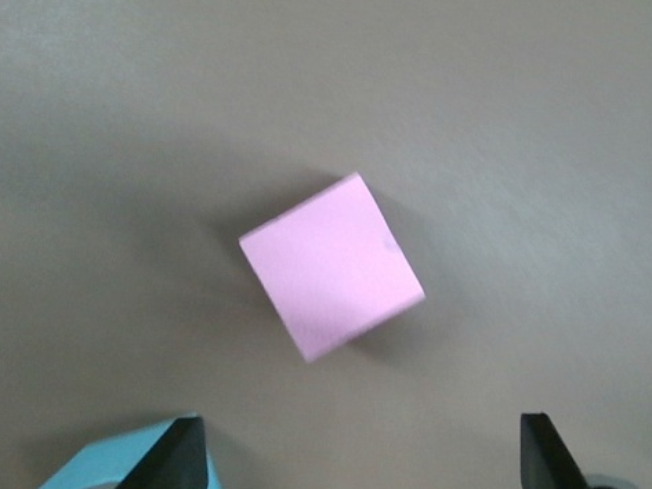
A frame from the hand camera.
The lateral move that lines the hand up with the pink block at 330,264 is 2 centimetres to the left.
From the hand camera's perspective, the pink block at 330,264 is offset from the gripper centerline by 4 centimetres up.
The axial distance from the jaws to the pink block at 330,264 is 7 centimetres.
